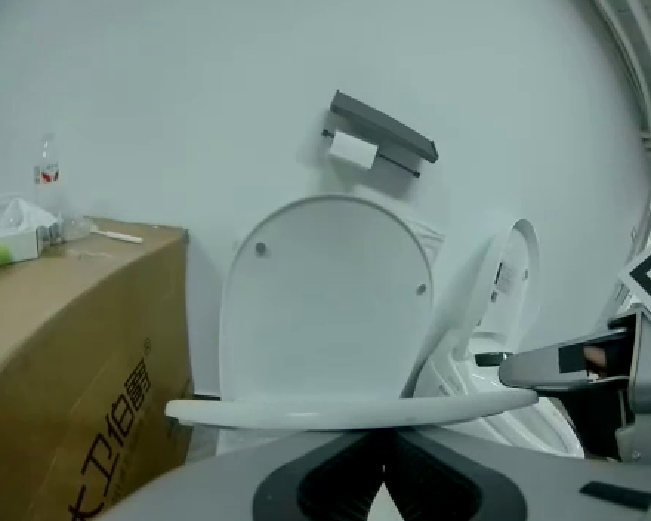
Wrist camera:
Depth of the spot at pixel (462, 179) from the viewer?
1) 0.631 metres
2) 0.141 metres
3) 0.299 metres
1) 0.631 metres
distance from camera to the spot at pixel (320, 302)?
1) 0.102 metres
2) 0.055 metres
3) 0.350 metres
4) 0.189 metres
3) 0.350 metres
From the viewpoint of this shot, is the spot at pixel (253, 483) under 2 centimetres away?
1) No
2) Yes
1) No
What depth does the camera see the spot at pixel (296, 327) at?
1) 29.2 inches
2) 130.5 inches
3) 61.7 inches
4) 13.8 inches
4) 13.8 inches
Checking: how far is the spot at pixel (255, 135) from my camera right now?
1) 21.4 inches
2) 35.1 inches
1) 21.4 inches
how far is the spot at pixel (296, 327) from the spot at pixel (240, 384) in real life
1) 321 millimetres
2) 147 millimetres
2) 147 millimetres
